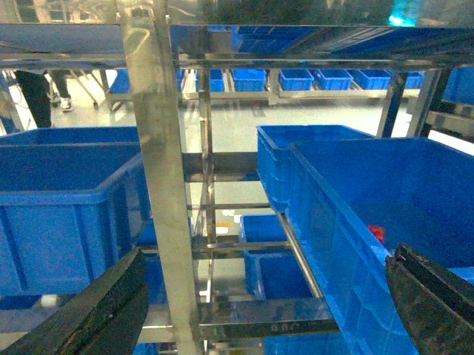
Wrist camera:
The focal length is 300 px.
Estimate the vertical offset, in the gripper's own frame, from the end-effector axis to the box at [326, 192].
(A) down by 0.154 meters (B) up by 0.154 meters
(A) down by 0.154 meters
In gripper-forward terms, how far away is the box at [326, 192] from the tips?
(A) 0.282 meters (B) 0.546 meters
(A) 0.282 meters
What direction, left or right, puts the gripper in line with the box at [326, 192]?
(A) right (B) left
(A) right
